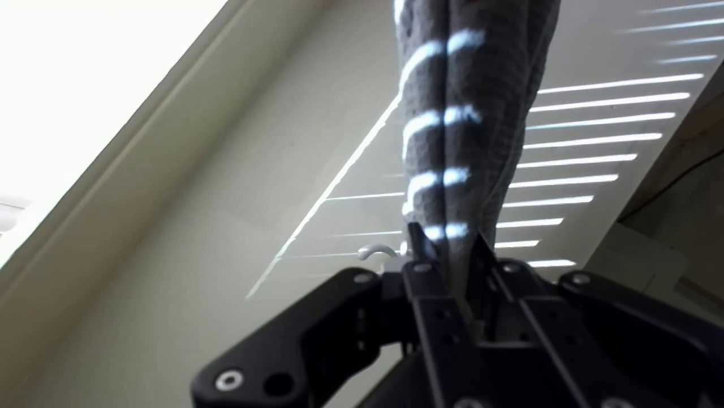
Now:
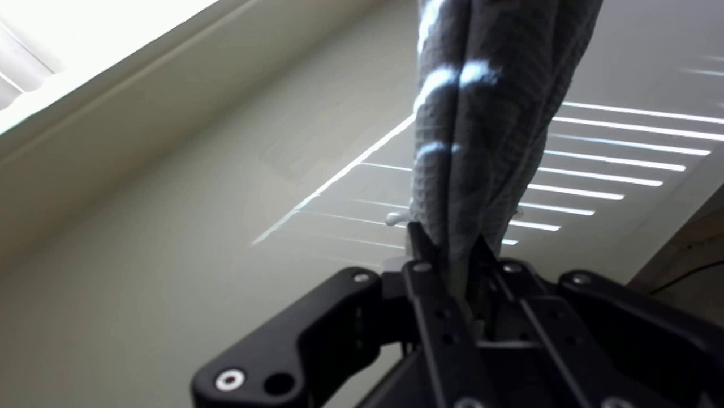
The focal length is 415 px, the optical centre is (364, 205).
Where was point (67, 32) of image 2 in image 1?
[19, 171]
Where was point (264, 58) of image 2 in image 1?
[211, 119]
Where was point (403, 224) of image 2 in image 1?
[377, 251]
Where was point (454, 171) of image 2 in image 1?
moved
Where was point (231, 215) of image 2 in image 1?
[221, 275]
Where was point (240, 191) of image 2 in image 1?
[223, 251]
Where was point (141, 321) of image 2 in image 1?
[167, 388]
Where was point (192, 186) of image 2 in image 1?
[178, 255]
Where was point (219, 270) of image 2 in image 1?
[222, 328]
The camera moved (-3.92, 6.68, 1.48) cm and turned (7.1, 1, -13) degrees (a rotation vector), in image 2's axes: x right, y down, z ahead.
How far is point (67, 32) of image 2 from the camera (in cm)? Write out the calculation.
In image 1: (19, 171)
Lens distortion: small
Corrected for the turn = (19, 171) rotated by (-7.1, -1, 13) degrees = (22, 144)
Shift in y = 144 − 32 = 112 px
Pixels from centre = 144 − 205 = -61 px
Depth = (focal length × move down − pixels from centre × move ahead) / shift = (415 × 6.68 − (-61) × 1.48) / 112 = (2772.2 − (-90.28)) / 112 = 2862.48 / 112 = 25.6 cm
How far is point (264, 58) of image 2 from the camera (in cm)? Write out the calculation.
In image 1: (211, 119)
Lens distortion: small
Corrected for the turn = (211, 119) rotated by (-7.1, -1, 13) degrees = (224, 139)
Shift in y = 139 − 58 = 81 px
Pixels from centre = 139 − 205 = -66 px
Depth = (focal length × move down − pixels from centre × move ahead) / shift = (415 × 6.68 − (-66) × 1.48) / 81 = (2772.2 − (-97.68)) / 81 = 2869.88 / 81 = 35.4 cm
